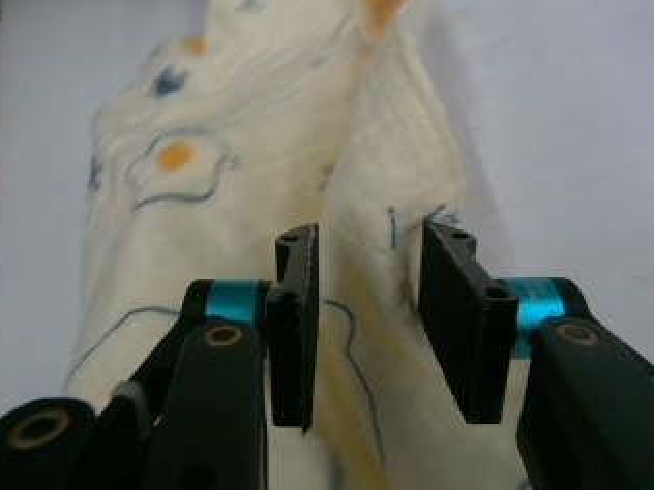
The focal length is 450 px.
In this image, the depth of point (636, 211) is roughly 13.2 centimetres.
Point (224, 195) lies at roughly 15.1 centimetres from the camera.
The direct distance between point (164, 94) and point (332, 160) works out to 8.0 centimetres.
The camera depth at point (332, 160) is 14.8 centimetres.
The z-distance from the camera to point (590, 73) is 15.0 centimetres.
The z-distance from the camera to point (580, 216) is 13.5 centimetres.
